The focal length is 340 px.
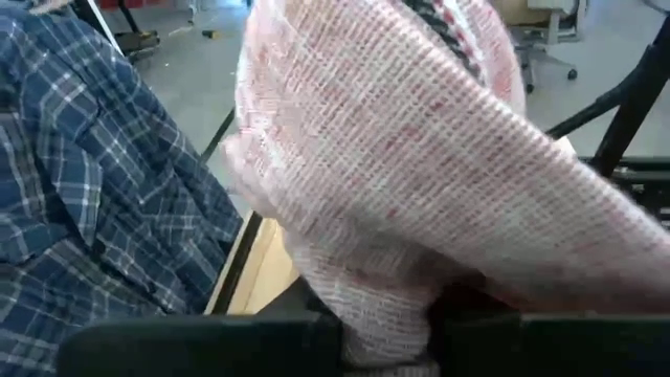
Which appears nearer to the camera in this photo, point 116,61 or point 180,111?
point 116,61

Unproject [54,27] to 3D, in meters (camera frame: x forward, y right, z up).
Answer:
(0.408, -0.344, 0.199)

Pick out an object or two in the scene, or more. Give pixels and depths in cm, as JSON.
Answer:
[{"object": "plaid shirt", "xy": [94, 209], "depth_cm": 40.7}]

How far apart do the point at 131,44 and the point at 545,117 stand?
164.23 inches

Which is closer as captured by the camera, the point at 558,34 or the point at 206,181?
the point at 206,181

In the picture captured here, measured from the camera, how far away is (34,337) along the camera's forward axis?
34.2 cm

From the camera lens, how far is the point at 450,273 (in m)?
0.067

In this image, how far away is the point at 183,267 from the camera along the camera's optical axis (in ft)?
1.942

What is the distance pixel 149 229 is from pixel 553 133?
76.0 cm

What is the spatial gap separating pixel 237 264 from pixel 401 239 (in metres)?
0.689

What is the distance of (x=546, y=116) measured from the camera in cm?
226.9

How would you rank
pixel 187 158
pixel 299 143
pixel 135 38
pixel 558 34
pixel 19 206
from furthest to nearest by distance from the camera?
pixel 135 38
pixel 558 34
pixel 187 158
pixel 19 206
pixel 299 143

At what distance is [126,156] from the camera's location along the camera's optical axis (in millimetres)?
467

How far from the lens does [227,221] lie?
0.732 metres

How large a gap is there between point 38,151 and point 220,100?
2865 millimetres

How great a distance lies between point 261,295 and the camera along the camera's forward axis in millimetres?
646

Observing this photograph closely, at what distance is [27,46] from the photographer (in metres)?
0.377

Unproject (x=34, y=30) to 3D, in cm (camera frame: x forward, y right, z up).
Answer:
(38.8, -35.0, 18.6)
